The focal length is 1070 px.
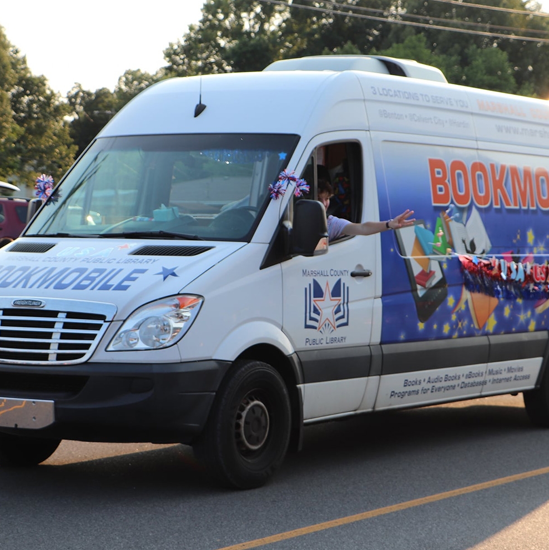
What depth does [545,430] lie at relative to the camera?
32.1 ft

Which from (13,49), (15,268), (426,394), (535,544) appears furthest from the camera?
(13,49)

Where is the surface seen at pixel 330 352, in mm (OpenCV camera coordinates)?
(378, 529, 7318)

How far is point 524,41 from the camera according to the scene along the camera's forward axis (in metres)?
60.6

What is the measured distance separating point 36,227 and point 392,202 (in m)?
2.59

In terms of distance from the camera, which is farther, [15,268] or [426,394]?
[426,394]

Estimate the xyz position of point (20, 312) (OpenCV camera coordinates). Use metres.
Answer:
(-1.50, 0.22, 6.34)

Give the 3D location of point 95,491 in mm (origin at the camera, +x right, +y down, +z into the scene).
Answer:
(-1108, 1338, 6645)

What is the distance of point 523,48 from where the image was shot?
200 ft

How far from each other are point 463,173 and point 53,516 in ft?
14.7

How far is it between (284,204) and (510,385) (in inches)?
130

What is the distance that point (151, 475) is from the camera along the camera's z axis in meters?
7.17

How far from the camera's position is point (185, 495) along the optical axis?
6.55 meters

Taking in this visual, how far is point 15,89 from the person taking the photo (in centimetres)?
4749

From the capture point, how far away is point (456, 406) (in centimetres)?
1138

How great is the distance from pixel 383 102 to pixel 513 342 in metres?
2.53

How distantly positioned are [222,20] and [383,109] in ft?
190

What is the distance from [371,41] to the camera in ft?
210

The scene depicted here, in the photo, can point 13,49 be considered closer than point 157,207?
No

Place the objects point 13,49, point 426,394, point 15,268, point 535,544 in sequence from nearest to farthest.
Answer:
point 535,544 < point 15,268 < point 426,394 < point 13,49

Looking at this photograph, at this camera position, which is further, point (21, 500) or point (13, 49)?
point (13, 49)

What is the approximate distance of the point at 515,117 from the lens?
951 cm

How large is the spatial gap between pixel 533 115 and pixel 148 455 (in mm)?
4668
